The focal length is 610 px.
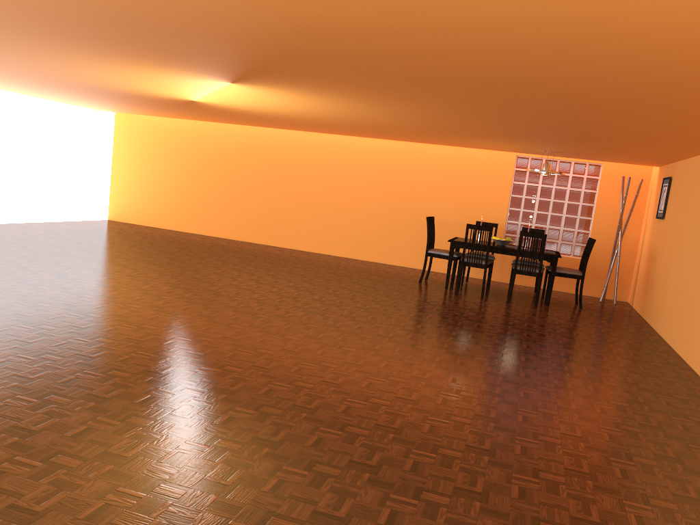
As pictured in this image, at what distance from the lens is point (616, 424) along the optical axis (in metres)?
3.23

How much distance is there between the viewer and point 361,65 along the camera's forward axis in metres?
3.22

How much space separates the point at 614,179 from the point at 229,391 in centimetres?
641

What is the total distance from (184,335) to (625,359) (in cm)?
332

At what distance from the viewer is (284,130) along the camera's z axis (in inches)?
353

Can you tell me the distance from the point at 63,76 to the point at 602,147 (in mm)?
5003

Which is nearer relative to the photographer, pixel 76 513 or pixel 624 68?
pixel 76 513

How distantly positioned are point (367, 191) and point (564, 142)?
3430mm

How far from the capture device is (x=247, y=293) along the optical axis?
5.45 metres

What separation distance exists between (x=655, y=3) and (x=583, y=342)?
3830 millimetres

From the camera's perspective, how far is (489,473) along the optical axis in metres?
2.46

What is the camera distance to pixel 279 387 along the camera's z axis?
3161 millimetres

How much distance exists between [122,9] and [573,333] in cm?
444

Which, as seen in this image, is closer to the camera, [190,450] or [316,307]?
[190,450]

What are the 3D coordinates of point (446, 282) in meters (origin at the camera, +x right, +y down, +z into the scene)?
(1.12, 0.24, 7.08)

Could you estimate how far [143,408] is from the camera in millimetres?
2685

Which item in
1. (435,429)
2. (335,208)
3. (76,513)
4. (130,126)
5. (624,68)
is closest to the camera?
(76,513)

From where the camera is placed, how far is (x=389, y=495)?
2.19 metres

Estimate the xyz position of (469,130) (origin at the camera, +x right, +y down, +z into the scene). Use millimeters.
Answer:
(1126, -1249, 5723)

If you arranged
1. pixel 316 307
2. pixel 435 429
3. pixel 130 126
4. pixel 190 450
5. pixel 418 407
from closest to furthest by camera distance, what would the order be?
pixel 190 450, pixel 435 429, pixel 418 407, pixel 316 307, pixel 130 126

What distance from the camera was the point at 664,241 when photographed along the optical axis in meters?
6.30

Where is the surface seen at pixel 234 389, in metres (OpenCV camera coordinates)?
(-0.58, 0.64, 3.05)

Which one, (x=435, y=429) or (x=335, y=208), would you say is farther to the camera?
(x=335, y=208)
